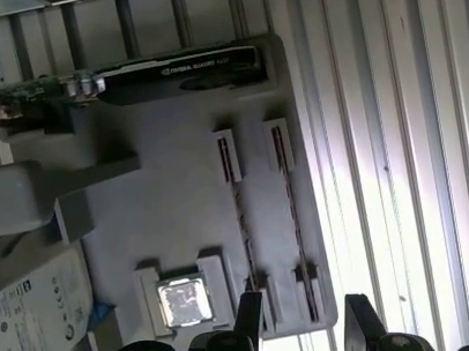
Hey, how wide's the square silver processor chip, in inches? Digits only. 1.3
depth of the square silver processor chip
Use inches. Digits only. 12.6
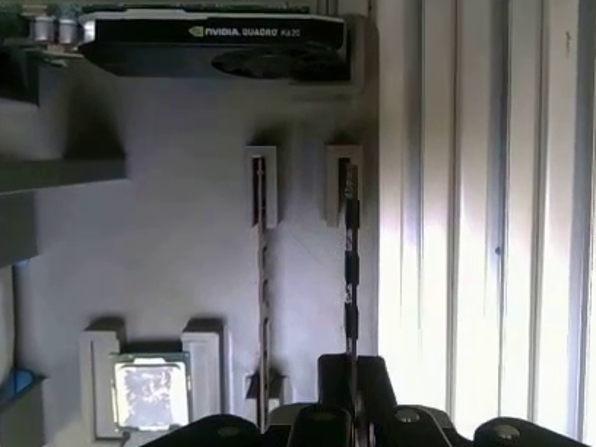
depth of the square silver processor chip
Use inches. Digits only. 10.2
